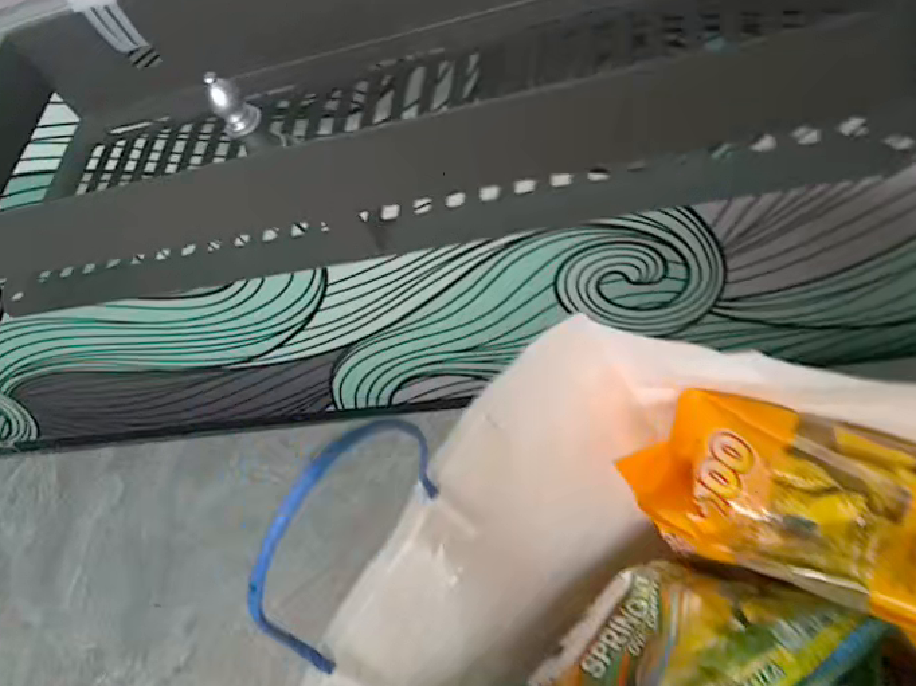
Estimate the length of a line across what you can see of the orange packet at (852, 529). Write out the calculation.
Physical span: about 6.7 cm
Edges: (823, 596), (893, 436)
Span in the image = sqrt((893 - 823)^2 + (596 - 436)^2) = 175 px
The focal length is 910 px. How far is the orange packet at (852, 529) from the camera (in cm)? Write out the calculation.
Depth = focal length * physical span / span in the image = 910 * 6.7 / 175 = 34.8 cm
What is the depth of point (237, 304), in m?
0.693
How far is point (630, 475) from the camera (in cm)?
38.7
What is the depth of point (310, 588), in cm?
67.7
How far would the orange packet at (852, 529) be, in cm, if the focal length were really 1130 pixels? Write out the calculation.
Depth = focal length * physical span / span in the image = 1130 * 6.7 / 175 = 43.3 cm
